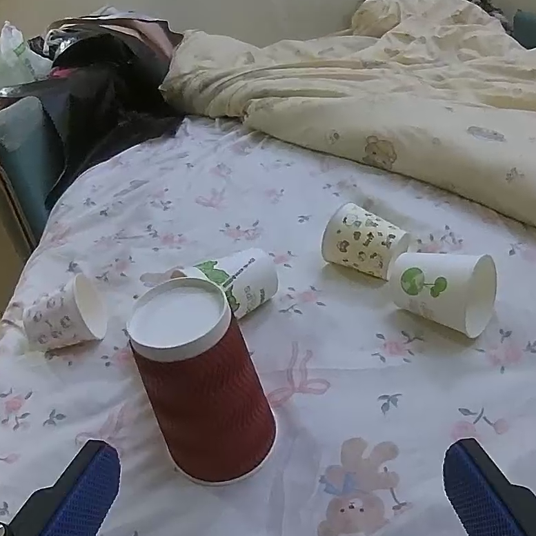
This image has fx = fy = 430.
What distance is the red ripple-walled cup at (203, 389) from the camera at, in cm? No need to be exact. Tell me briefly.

I'd estimate 23 centimeters.

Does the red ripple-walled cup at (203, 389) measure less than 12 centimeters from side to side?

yes

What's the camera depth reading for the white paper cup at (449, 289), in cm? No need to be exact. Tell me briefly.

Maybe 32 centimeters.

